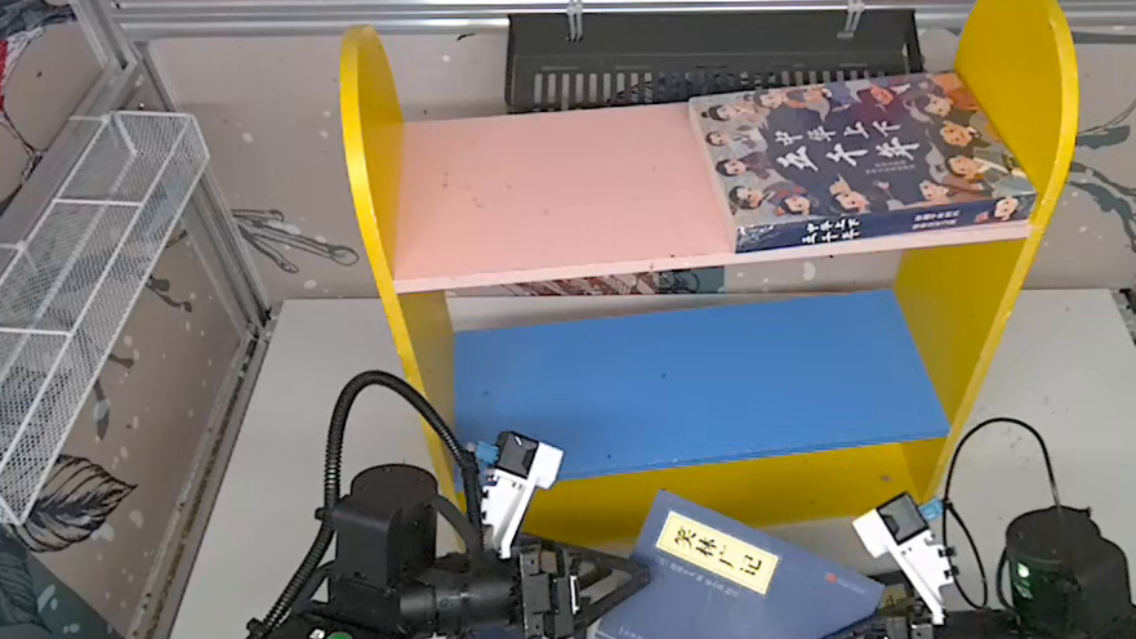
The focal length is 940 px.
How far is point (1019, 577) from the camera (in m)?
0.601
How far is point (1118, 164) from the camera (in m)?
1.108
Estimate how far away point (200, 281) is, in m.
1.161
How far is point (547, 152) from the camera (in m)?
0.780
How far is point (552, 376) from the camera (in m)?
0.966
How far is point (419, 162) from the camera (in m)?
0.773
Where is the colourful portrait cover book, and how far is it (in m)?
(880, 157), 0.734 m
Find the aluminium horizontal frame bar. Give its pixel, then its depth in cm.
(156, 10), 92.6 cm
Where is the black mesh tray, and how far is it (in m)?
(615, 61), 0.962 m
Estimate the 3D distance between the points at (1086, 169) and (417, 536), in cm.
91.8
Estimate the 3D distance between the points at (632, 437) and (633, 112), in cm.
30.5
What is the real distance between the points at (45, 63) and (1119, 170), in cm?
115.5
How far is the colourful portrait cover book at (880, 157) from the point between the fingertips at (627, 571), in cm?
38.0
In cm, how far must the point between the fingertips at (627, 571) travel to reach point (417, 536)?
18.6
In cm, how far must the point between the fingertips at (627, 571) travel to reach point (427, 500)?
18.9
